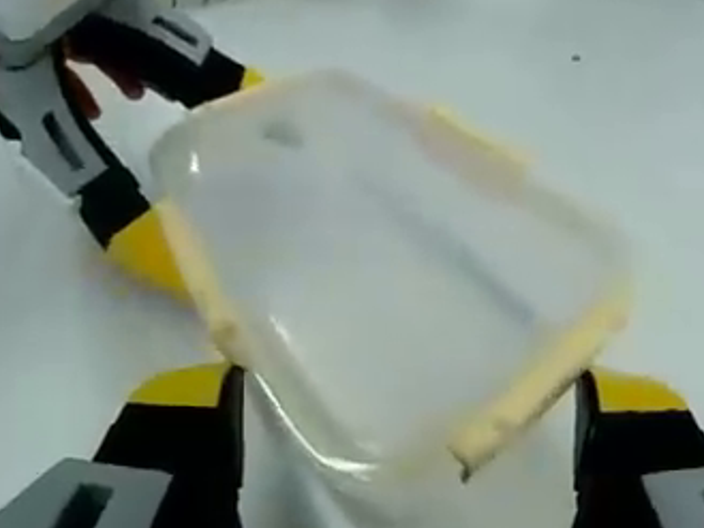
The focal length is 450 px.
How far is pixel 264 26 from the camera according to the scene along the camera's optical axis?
0.490m

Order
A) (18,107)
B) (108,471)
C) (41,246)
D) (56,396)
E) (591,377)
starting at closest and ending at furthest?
1. (108,471)
2. (591,377)
3. (18,107)
4. (56,396)
5. (41,246)

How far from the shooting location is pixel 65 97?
14.6 cm

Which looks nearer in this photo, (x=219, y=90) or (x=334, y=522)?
(x=334, y=522)

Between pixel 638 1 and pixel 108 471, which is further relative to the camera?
pixel 638 1

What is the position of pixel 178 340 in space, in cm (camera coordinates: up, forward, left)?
(-3.8, 19.8, 8.0)

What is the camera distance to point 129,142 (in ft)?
1.066

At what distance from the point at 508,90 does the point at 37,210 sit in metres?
0.377

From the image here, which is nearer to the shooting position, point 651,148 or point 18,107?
point 18,107

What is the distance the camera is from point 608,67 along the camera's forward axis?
0.351 m

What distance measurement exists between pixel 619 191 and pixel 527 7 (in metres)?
0.388

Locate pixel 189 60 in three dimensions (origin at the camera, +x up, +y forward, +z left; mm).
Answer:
(94, 194, 81)

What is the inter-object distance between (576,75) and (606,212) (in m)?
0.187

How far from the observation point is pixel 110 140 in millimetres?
330

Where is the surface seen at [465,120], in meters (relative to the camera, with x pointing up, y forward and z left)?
(0.100, 0.301, -0.080)

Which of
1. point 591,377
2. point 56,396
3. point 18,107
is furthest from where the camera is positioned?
point 56,396

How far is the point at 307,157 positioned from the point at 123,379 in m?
0.135

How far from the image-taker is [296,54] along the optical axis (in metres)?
0.410

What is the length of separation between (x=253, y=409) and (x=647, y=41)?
0.538 m

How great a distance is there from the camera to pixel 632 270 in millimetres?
196

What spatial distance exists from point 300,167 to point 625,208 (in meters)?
0.181

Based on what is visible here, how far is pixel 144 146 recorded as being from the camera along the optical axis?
12.49 inches

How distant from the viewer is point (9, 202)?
0.938 feet
